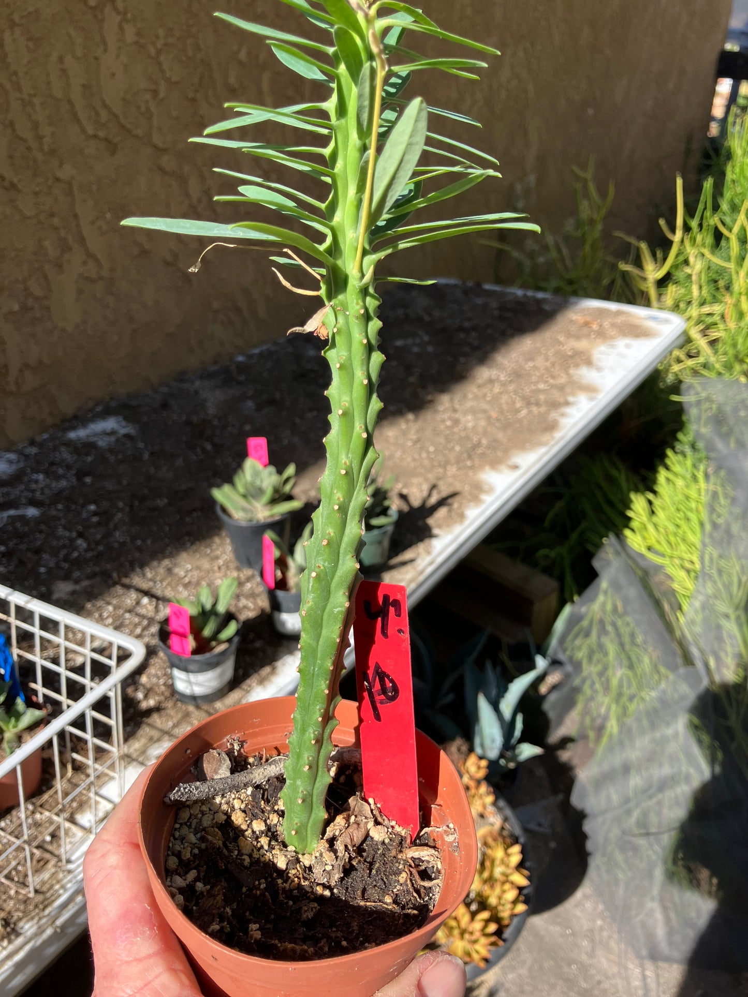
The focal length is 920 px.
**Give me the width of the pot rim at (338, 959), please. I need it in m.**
Around 0.104 meters.

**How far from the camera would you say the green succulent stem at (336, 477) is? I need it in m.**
Around 0.264 meters.

